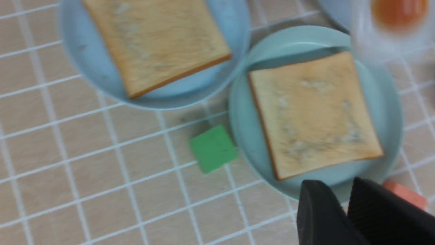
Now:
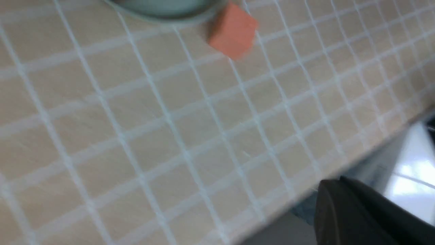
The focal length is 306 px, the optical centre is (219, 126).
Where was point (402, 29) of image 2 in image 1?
out of view
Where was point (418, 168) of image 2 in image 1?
out of view
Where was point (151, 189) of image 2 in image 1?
out of view
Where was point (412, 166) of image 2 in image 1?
out of view
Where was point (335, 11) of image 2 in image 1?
out of view
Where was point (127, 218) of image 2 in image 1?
out of view
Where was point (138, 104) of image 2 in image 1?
out of view
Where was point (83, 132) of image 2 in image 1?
out of view
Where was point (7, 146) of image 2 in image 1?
out of view
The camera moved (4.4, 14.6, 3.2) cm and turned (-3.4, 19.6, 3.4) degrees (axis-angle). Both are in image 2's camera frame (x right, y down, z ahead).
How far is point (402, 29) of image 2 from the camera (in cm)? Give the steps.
Same point in image 1: out of view, so can't triangulate
Estimated depth: about 49.2 cm
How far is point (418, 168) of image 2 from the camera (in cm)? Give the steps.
Same point in image 1: out of view, so can't triangulate
Estimated depth: about 45.9 cm
